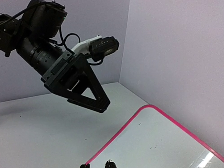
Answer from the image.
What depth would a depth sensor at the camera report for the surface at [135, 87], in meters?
0.868 meters
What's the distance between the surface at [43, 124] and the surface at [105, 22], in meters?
0.574 meters
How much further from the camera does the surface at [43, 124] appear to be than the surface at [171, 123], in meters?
0.252 meters
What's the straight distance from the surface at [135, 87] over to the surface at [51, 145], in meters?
0.569 meters
